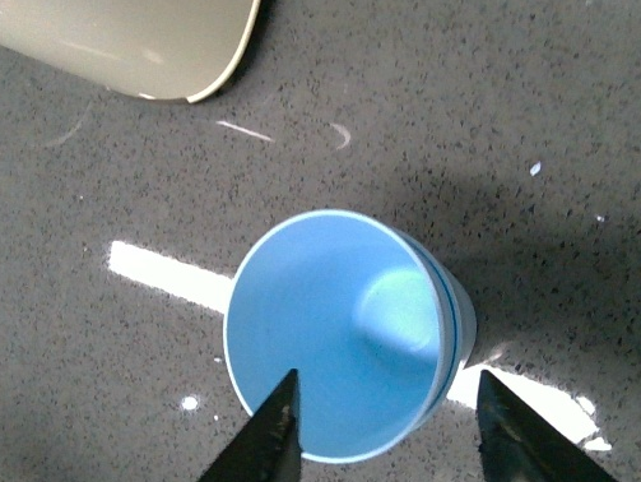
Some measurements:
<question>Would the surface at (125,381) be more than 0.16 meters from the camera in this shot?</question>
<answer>yes</answer>
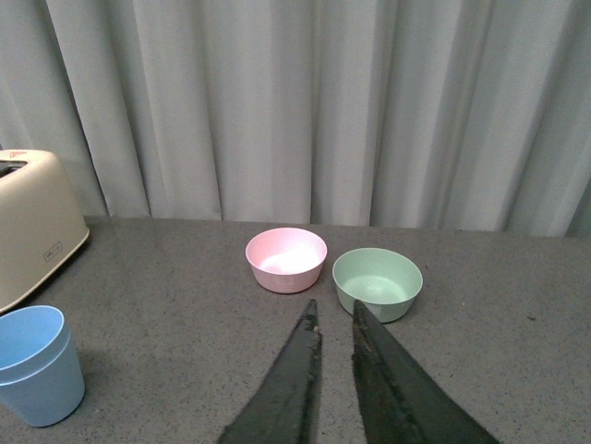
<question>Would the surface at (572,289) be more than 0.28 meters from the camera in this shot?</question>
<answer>yes</answer>
